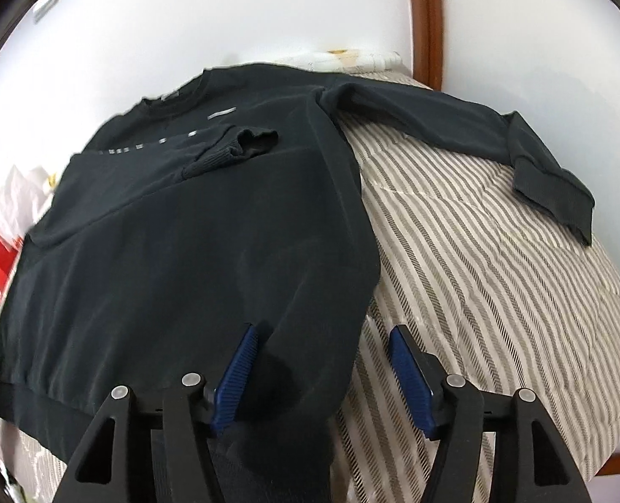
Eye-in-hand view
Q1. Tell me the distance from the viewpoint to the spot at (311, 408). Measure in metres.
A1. About 0.100 m.

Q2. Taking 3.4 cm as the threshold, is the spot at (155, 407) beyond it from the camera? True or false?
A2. True

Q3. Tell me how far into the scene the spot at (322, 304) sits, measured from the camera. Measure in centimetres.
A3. Somewhere near 12.9 cm.

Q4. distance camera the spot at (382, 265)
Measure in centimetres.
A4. That's 15.7 cm.

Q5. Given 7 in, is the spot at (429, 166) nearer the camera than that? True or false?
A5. False

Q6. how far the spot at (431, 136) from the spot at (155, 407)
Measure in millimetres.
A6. roughly 298 mm

